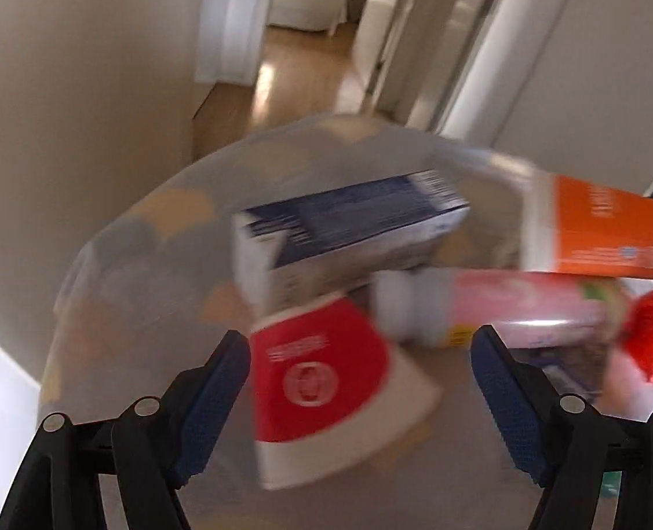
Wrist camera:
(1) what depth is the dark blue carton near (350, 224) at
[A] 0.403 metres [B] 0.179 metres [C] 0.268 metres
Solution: [B]
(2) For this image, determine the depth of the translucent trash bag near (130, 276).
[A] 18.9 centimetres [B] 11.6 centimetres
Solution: [A]
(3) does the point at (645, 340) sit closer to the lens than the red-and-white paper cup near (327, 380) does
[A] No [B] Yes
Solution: [A]
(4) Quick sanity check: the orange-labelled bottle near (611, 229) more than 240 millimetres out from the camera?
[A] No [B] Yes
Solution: [A]
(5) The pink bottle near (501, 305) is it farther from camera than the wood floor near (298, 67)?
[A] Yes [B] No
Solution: [B]
